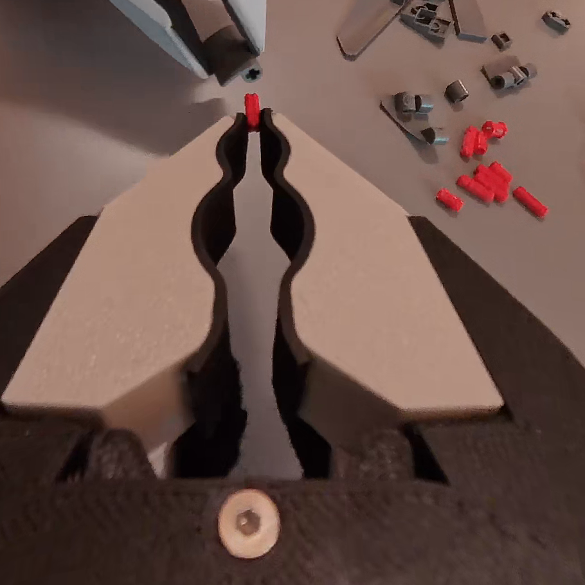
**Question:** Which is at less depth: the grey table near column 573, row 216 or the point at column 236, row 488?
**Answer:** point at column 236, row 488

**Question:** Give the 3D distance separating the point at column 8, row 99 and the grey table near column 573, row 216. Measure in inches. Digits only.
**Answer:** 9.1

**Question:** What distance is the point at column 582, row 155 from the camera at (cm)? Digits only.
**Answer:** 24.3

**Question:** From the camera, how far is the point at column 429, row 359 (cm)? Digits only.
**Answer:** 7.5

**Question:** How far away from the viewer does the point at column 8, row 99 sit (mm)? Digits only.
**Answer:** 163

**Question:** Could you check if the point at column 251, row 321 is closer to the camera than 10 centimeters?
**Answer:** no

